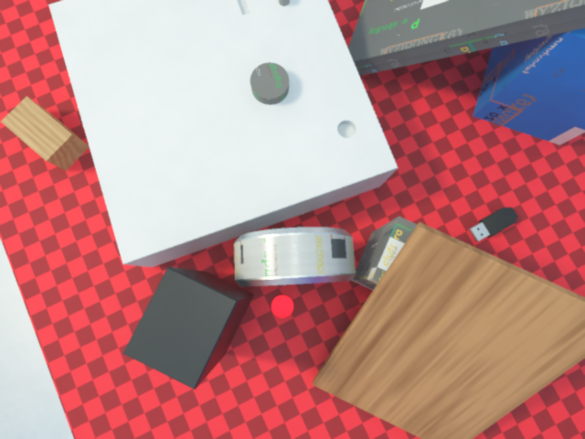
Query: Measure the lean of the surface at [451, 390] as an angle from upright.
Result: about 46 deg
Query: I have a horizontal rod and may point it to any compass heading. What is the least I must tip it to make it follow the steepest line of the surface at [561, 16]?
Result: about 90 deg
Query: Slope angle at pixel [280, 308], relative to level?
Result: about 0 deg
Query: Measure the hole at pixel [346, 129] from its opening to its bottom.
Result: about 0.7 cm
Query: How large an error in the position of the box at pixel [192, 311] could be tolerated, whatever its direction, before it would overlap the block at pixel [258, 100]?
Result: about 1.8 cm
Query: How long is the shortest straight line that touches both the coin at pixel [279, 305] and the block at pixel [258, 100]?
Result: about 5.7 cm
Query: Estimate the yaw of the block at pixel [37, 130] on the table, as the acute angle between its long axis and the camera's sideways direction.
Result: about 40 deg
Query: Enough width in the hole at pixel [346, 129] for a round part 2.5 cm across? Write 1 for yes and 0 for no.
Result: 0
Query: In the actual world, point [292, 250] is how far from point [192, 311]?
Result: about 6.7 cm
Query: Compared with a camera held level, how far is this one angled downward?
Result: about 81 deg
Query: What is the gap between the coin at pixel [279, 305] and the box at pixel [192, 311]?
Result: about 1.6 cm
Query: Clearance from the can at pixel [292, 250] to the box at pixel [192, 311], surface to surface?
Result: about 0.4 cm
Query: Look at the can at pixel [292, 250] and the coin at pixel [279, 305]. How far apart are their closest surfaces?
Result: about 0.9 cm
